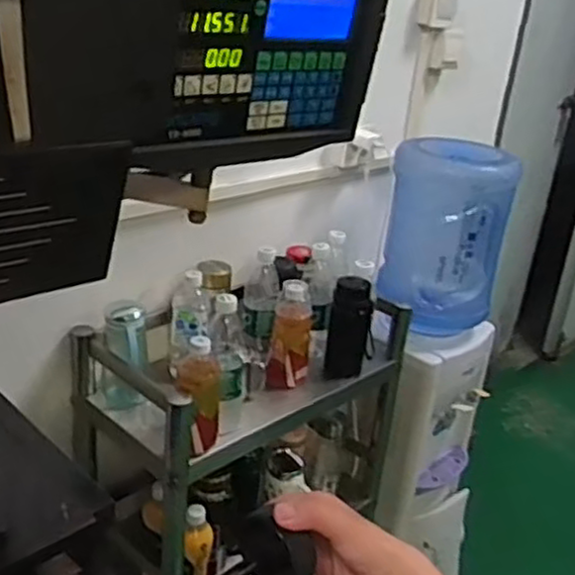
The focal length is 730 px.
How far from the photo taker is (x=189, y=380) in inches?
41.27

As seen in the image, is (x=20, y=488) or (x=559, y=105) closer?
(x=20, y=488)

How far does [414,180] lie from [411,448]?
545 millimetres

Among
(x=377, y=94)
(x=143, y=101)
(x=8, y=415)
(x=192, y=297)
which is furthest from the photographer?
(x=377, y=94)

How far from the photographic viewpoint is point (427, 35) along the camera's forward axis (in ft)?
4.87

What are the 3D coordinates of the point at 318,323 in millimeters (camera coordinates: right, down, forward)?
(56, 65, 1331)

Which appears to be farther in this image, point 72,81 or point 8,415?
point 8,415

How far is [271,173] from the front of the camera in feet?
4.43

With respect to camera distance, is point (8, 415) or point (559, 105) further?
point (559, 105)

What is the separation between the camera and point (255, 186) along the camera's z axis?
1.33 m

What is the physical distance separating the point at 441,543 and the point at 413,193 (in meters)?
0.81

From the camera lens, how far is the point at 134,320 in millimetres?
1119

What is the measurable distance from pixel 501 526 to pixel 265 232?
3.480 feet

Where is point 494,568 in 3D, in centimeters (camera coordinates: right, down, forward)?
(52.6, 71.5, 185.7)

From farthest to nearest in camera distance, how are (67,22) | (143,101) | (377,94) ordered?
1. (377,94)
2. (143,101)
3. (67,22)

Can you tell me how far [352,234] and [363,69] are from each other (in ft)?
2.80

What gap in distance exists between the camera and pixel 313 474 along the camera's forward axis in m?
1.47

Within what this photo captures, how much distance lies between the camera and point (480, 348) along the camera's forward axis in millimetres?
1565

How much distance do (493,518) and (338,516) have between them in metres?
1.52

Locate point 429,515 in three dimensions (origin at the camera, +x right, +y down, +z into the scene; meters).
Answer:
(0.310, 0.498, 1.596)

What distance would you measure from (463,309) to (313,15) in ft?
3.02

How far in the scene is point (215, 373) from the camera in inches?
41.65

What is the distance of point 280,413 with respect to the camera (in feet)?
4.10
